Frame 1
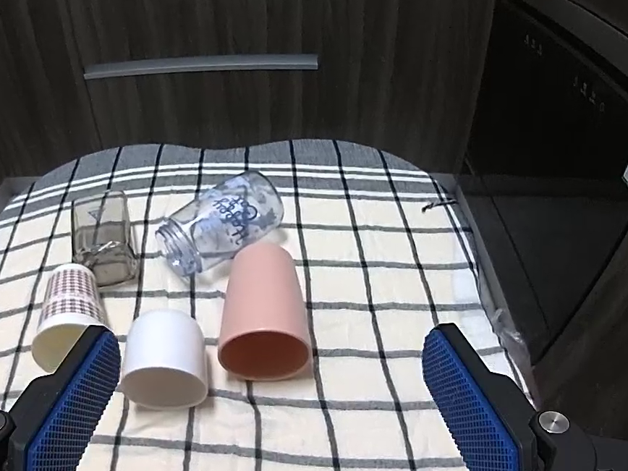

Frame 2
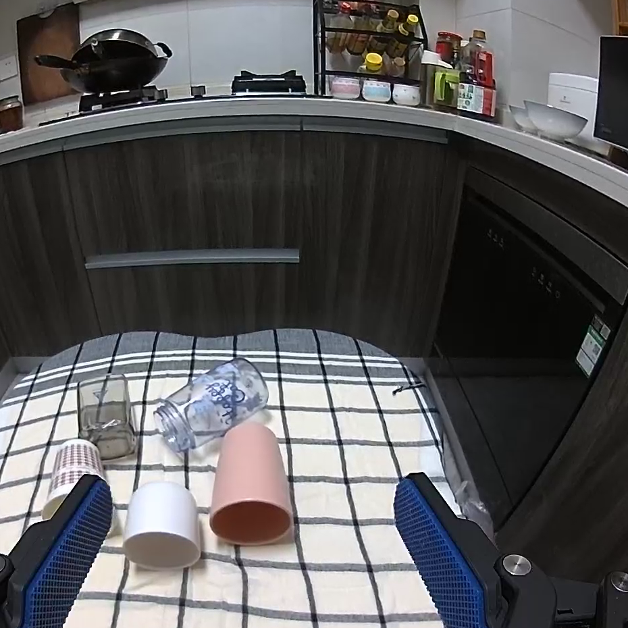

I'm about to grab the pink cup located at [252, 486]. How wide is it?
6.8 cm, roughly.

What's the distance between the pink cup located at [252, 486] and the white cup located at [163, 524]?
Somewhere around 8.3 cm.

